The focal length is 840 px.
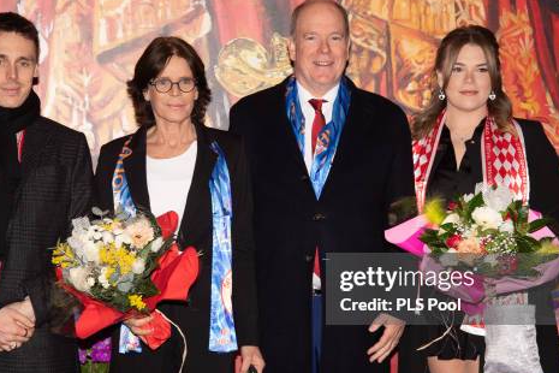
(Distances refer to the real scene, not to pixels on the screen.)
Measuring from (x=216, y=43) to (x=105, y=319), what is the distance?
252 centimetres

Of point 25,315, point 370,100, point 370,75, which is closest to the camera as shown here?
point 25,315

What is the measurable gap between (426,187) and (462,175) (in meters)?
0.16

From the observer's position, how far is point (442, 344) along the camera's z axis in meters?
3.33

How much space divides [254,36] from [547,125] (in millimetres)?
1881

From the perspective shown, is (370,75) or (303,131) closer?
(303,131)

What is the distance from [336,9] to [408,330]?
1.34m

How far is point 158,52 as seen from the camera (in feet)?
10.5

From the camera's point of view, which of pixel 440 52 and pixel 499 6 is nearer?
pixel 440 52

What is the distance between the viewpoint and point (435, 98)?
3.77 m

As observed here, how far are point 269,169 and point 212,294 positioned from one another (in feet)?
1.86

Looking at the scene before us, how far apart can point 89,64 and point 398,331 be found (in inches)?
102

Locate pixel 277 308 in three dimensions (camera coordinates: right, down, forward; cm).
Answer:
(-1, 47, 325)

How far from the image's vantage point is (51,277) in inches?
117

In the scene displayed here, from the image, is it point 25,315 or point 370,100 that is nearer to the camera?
point 25,315

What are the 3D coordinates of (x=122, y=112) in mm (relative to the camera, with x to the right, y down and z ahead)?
(-931, -437, 4949)

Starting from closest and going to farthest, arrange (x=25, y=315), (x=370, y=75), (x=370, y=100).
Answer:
(x=25, y=315) < (x=370, y=100) < (x=370, y=75)

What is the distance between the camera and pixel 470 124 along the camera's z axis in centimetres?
368

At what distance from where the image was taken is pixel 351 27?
16.6 ft

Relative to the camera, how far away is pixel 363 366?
3.20m

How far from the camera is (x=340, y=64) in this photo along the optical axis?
340 cm

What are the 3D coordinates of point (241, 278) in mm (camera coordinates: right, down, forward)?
(-145, 347, 3152)

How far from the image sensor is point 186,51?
3.22m
